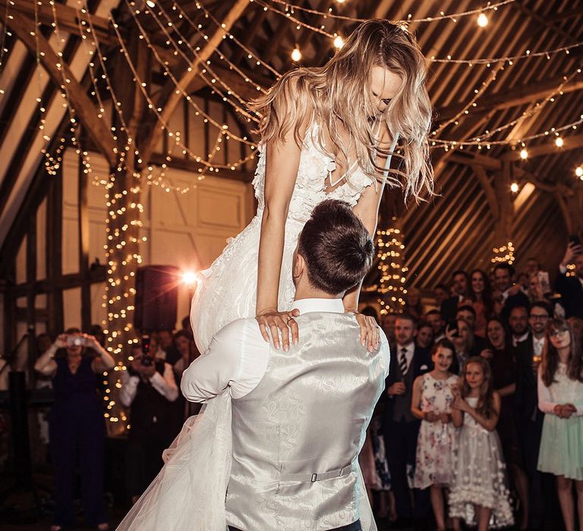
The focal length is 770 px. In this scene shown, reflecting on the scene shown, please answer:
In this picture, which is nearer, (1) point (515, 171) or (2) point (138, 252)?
(2) point (138, 252)

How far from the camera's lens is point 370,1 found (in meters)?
9.63

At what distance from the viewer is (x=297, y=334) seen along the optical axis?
1571 mm

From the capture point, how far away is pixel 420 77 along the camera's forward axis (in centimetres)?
177

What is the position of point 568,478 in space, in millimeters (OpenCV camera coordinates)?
(1625, 1251, 4531)

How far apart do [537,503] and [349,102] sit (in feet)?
13.3

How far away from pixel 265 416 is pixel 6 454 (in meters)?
7.13

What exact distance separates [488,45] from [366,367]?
10805 millimetres

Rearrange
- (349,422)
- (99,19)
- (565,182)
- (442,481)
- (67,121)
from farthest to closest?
(565,182)
(67,121)
(99,19)
(442,481)
(349,422)

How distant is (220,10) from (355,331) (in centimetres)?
683

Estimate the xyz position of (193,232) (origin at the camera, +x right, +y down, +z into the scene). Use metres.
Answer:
(-1.51, -0.51, 11.94)

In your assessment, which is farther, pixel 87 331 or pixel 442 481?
pixel 87 331

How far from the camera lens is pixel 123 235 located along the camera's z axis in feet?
26.1

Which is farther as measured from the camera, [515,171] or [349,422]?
[515,171]

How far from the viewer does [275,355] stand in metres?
1.55

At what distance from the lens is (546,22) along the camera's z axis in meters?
11.8

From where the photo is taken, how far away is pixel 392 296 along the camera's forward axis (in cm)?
1071

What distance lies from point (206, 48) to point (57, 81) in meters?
1.54

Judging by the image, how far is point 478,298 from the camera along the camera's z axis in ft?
22.1

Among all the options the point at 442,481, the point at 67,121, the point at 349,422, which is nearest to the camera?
the point at 349,422

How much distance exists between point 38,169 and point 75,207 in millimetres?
770

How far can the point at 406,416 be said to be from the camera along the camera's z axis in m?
5.36

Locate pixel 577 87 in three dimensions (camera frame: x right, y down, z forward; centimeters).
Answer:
(360, -224, 973)
